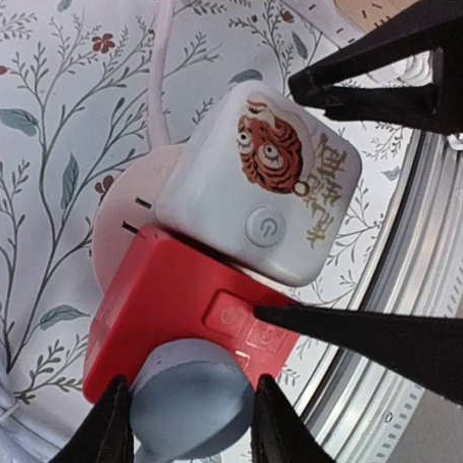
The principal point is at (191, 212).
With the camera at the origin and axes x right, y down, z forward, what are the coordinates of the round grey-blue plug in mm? (0, 47, 82)
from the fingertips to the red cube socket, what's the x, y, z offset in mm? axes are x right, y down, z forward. (-6, -29, 6)
